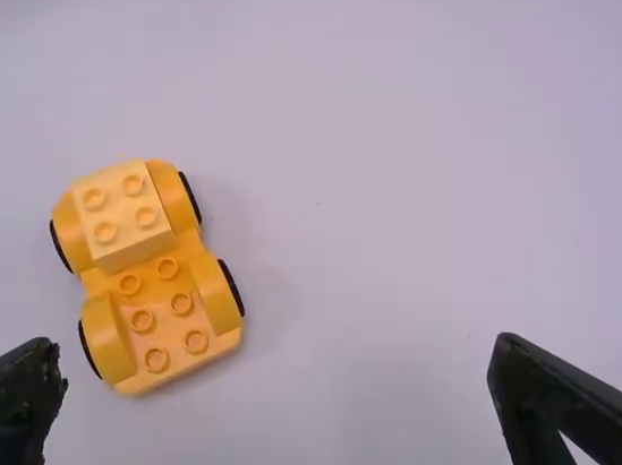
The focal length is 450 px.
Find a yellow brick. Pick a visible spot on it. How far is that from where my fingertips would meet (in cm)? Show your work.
Where the fingertips would meet: at (275, 361), depth: about 9.5 cm
Yellow brick: at (124, 218), depth: about 17.4 cm
Forward = object depth - fingertip depth = 17.4 - 9.5 = 7.9 cm
Right of the fingertips: about -5.9 cm
Down from the fingertips: about -2.7 cm
Total distance = sqrt(forward^2 + right^2 + down^2) = sqrt(7.9^2 + (-5.9)^2 + (-2.7)^2) = 10.2 cm
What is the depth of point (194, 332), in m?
0.170
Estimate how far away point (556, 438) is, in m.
0.080
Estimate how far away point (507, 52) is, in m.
0.281
